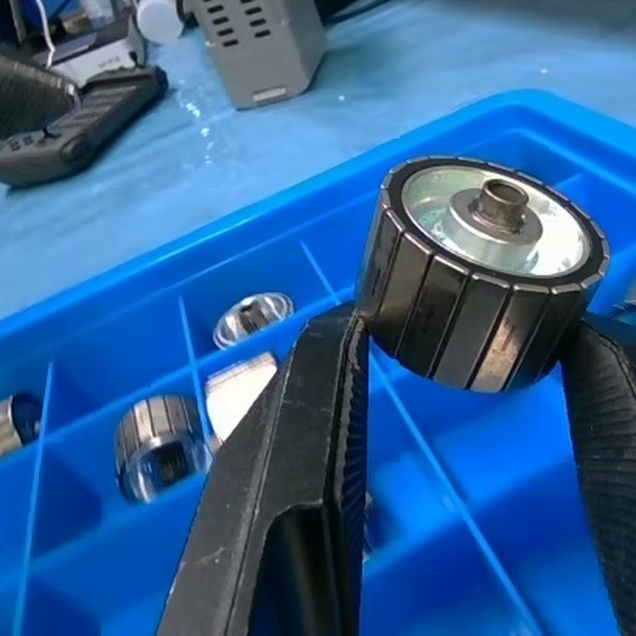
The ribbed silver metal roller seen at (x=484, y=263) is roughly 0.032 metres across.
